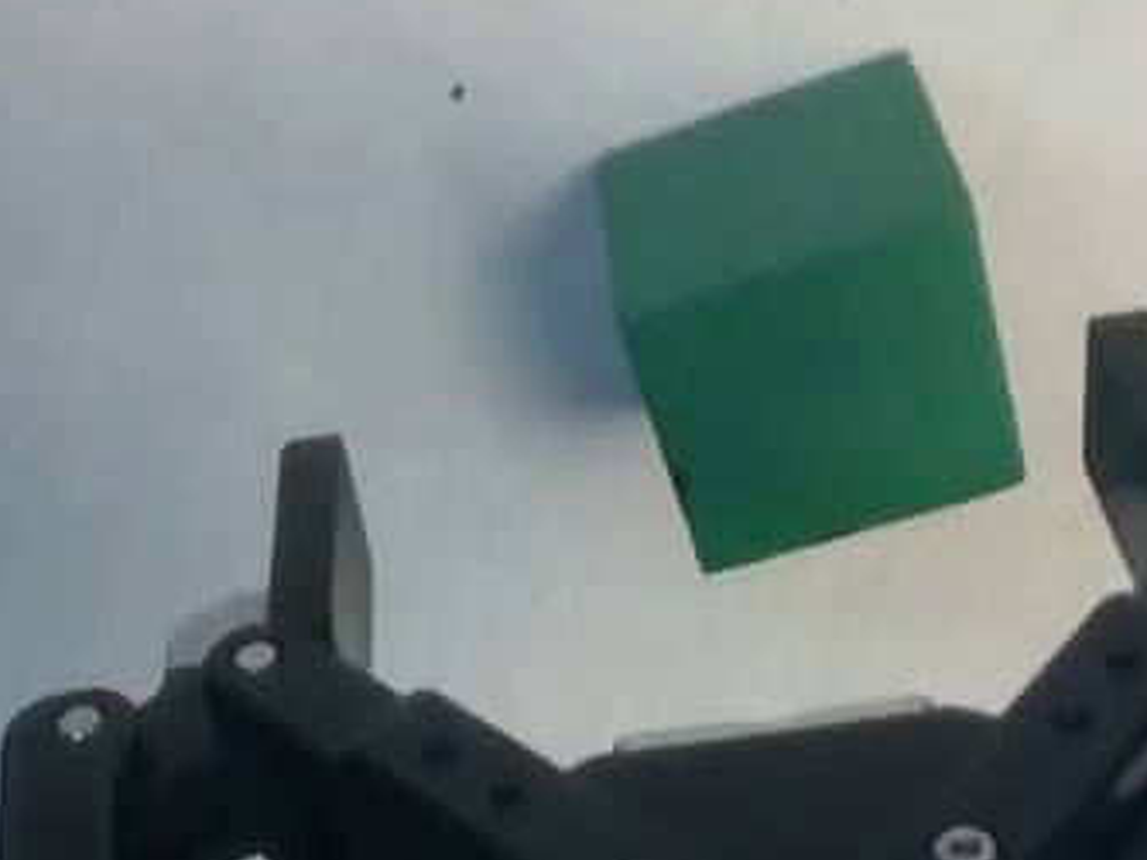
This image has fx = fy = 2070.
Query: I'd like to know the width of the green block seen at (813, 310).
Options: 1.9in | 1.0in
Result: 1.9in
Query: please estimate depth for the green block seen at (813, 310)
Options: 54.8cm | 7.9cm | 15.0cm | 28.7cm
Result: 28.7cm
